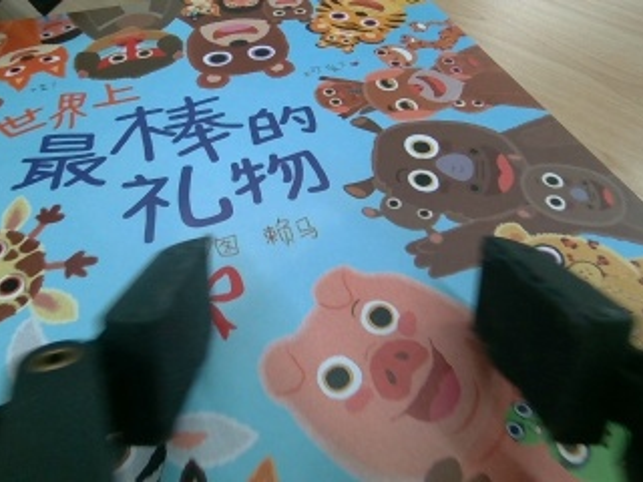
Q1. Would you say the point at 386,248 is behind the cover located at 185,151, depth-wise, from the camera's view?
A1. no

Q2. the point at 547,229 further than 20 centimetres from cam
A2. no

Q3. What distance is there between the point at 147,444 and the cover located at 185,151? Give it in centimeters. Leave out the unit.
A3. 9.9

